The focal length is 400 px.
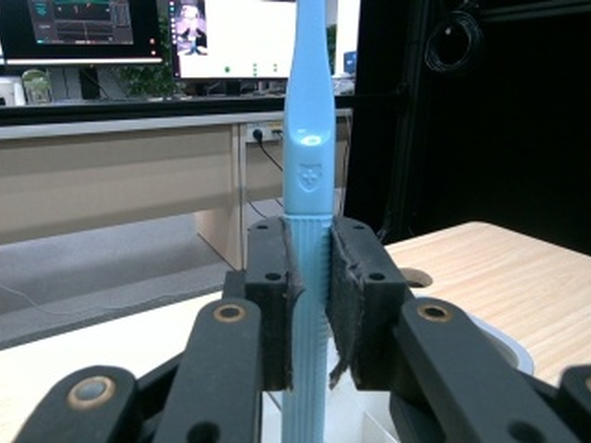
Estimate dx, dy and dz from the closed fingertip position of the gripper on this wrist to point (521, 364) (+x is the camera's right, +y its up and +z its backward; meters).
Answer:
(0.093, -0.055, -0.065)

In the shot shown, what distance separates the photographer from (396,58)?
1.297 m

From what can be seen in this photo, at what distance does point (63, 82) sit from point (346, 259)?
1.836 m

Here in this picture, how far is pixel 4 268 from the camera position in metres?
1.762

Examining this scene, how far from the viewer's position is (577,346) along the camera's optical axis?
367mm

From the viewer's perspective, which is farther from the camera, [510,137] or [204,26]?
[204,26]

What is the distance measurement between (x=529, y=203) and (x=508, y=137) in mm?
198

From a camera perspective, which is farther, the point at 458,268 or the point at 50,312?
the point at 50,312

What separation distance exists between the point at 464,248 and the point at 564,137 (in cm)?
72.6

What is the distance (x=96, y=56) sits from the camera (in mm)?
1512

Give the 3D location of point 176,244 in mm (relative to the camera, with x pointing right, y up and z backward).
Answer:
(-625, -121, -2061)

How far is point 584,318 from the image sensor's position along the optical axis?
408 millimetres

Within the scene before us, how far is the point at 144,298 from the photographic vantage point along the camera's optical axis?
5.175 ft

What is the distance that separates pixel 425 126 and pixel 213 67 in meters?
0.884

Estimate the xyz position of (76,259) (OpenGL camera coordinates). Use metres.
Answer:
(-1.060, -0.183, -1.873)

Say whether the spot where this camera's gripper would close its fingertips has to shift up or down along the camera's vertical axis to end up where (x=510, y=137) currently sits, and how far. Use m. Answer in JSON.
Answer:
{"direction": "up", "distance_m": 0.246}

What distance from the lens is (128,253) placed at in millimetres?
1941

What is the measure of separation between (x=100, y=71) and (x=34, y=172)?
0.565 meters

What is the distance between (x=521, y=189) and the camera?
1.168m

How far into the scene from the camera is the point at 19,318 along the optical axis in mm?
1423

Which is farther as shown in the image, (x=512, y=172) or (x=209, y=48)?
(x=209, y=48)

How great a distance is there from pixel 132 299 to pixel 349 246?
5.374 ft

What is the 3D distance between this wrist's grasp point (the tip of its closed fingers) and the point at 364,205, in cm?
140.5

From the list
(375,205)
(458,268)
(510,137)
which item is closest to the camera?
(458,268)

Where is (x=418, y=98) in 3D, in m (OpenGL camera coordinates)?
(0.391, 0.394, -1.300)

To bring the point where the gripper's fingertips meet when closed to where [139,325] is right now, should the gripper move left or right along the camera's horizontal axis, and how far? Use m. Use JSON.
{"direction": "left", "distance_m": 0.156}

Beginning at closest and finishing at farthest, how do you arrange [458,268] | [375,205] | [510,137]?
1. [458,268]
2. [510,137]
3. [375,205]
